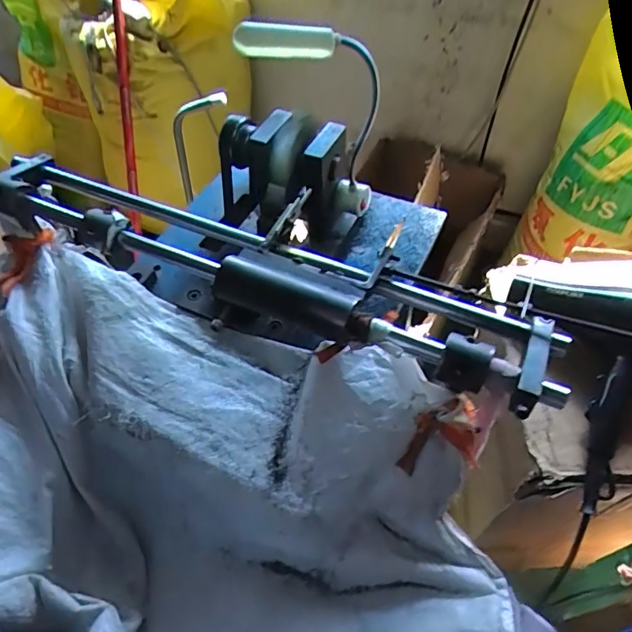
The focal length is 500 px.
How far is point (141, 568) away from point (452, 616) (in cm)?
28.3

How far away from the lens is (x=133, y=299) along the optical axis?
1.714ft

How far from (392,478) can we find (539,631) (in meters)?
0.148

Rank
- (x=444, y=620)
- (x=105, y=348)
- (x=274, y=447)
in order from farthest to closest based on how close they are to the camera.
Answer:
(x=105, y=348) > (x=274, y=447) > (x=444, y=620)

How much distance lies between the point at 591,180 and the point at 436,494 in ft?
2.362

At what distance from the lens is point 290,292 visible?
1.302ft

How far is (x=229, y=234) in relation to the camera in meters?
0.487

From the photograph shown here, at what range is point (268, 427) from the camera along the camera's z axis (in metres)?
0.453

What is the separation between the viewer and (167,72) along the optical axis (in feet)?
3.844

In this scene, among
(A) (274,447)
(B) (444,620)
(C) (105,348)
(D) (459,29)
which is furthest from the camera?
(D) (459,29)

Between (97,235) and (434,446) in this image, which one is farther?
(97,235)

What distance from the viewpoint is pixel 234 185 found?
24.70 inches

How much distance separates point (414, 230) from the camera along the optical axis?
617 millimetres

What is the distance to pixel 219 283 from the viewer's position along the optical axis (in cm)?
43.1

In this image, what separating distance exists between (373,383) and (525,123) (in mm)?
1007

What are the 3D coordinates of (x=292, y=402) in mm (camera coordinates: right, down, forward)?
(-22, 81, 467)

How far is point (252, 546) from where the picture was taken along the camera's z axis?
455mm

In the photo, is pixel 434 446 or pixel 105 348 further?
pixel 105 348

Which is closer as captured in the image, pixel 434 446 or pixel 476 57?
pixel 434 446

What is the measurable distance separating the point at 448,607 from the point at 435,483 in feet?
0.294

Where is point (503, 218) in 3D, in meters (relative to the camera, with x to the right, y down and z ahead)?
(0.505, -0.263, 1.341)

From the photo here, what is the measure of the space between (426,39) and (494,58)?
0.180 m

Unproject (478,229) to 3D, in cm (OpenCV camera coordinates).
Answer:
(36.2, -19.4, 111.1)
